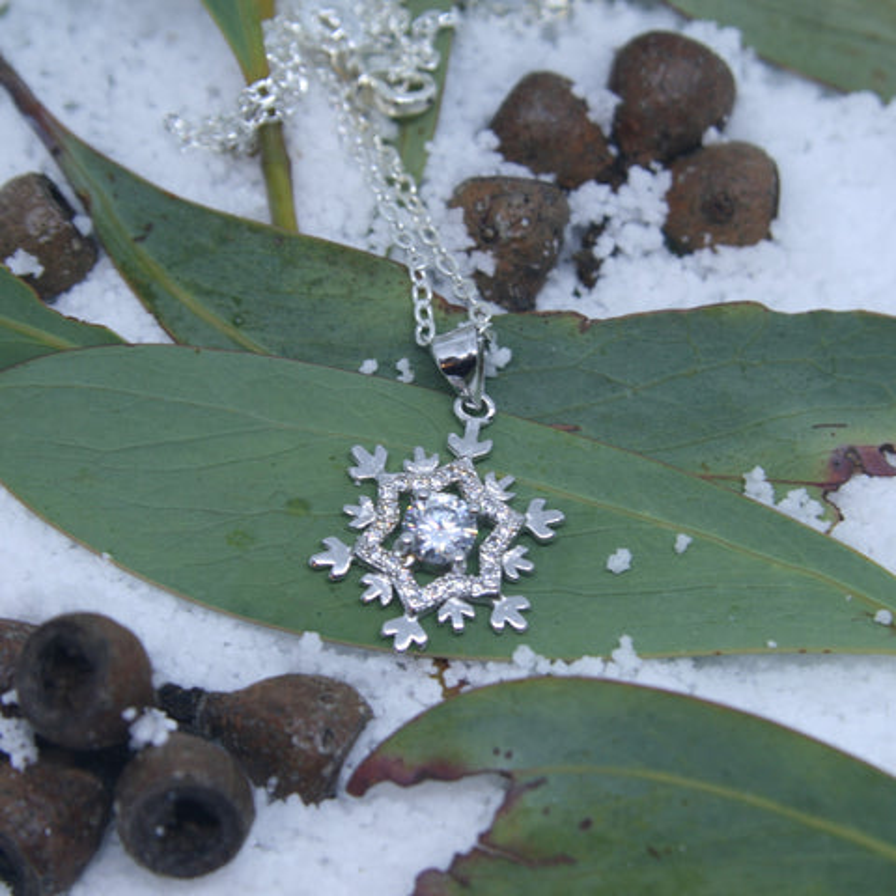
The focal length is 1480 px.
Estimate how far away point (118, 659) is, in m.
0.089
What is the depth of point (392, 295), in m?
0.109
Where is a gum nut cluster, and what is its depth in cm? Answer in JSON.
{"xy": [583, 155], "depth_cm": 11.9}
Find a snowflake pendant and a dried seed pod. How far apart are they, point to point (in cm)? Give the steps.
Snowflake pendant: at (437, 540), depth ~ 10.3 cm
Dried seed pod: at (279, 728), depth ~ 9.2 cm
Difference in the image plane ~ 1.5 cm
Depth difference = 10.3 - 9.2 = 1.1 cm
Distance = sqrt(difference in the image plane**2 + depth difference**2) = sqrt(1.5**2 + 1.1**2) = 1.9 cm
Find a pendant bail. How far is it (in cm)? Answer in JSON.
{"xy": [463, 361], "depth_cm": 10.6}
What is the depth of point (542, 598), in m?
0.101
